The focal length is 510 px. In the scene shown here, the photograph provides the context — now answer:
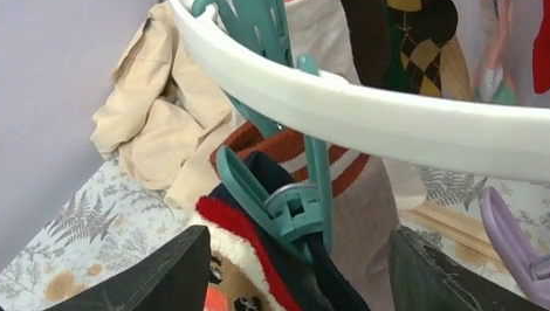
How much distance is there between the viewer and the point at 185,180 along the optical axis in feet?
2.296

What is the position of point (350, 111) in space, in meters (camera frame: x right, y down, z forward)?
(0.015, -0.009, 0.102)

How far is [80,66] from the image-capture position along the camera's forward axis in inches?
33.29

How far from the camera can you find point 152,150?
0.808 m

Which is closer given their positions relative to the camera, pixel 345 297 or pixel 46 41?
pixel 345 297

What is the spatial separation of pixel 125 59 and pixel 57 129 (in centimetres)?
15.9

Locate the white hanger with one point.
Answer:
(455, 130)

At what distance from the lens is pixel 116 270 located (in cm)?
71.0

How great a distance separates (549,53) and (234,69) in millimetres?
494

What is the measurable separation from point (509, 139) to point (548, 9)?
46.8 centimetres

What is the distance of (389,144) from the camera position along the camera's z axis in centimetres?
10.0

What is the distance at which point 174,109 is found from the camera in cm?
84.1

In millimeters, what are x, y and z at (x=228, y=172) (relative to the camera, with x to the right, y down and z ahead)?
(-15, 6, 169)

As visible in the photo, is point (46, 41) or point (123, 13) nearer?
point (46, 41)

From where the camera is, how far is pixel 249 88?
121 millimetres

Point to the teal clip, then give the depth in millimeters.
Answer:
(286, 206), 168 millimeters

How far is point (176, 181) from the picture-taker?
704 millimetres

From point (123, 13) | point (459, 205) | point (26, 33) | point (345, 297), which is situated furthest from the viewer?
point (123, 13)

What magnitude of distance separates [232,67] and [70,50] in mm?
779
